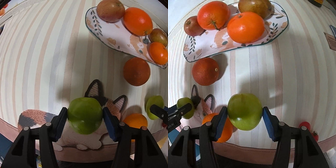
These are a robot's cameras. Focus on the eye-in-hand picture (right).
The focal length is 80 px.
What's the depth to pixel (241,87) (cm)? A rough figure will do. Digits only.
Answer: 15
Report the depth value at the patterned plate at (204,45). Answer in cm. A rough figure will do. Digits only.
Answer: 16
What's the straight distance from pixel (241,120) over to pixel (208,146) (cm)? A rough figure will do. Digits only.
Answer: 6
